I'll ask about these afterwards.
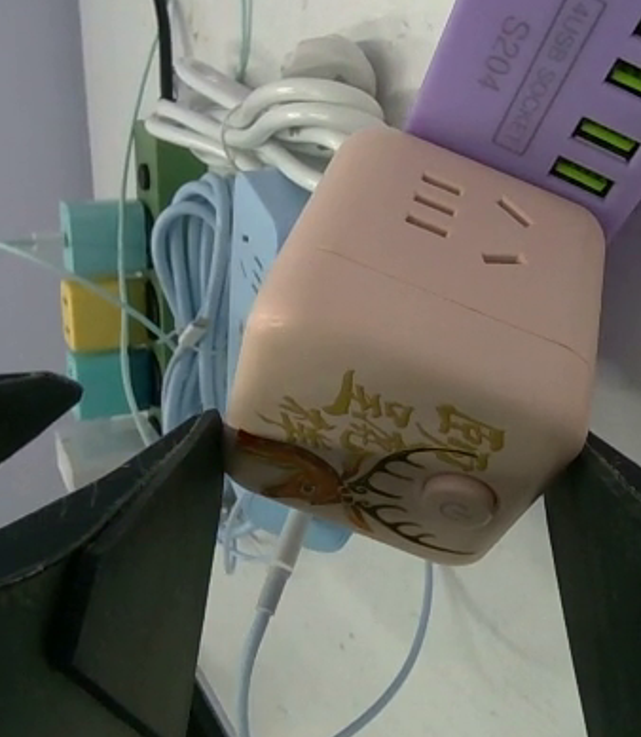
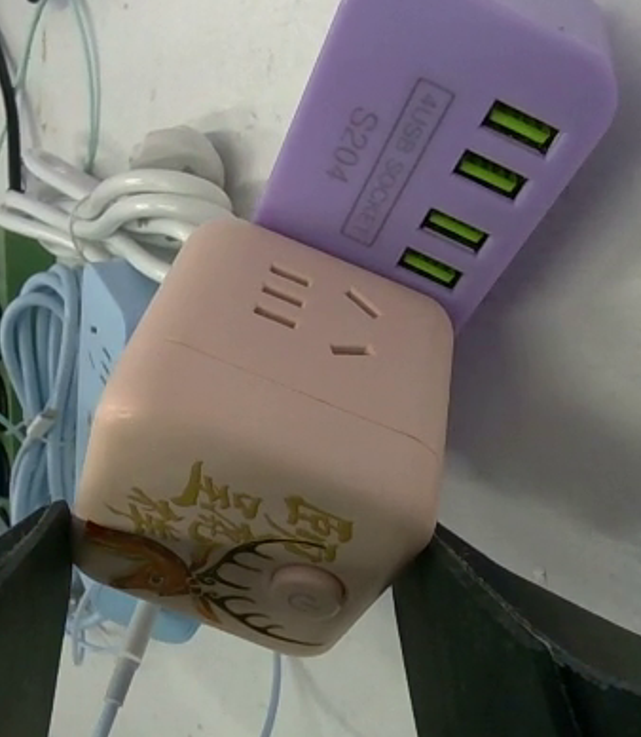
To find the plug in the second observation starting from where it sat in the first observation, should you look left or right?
left
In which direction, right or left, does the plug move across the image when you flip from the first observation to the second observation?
left
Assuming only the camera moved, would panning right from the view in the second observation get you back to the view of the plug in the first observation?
no
